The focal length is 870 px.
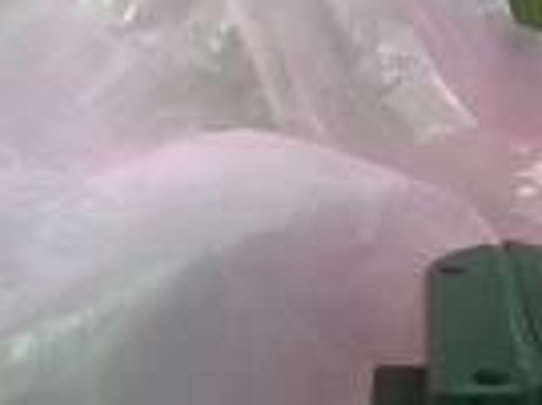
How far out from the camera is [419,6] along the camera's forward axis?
12.9 centimetres

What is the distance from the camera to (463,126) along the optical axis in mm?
131

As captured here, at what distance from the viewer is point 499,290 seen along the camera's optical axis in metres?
0.097

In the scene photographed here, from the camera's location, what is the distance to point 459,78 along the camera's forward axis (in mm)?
131

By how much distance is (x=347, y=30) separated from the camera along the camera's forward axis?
0.426 ft

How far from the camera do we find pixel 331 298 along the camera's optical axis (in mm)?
118

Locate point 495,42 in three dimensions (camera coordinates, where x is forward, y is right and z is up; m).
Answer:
(0.131, 0.034, 0.024)

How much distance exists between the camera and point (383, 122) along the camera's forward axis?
5.16 inches

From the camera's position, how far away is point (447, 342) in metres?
0.085

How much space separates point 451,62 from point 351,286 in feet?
0.123

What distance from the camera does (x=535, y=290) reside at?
0.316 feet

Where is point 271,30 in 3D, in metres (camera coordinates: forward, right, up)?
(0.134, 0.001, 0.025)

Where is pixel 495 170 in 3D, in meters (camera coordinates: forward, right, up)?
(0.130, 0.034, 0.005)
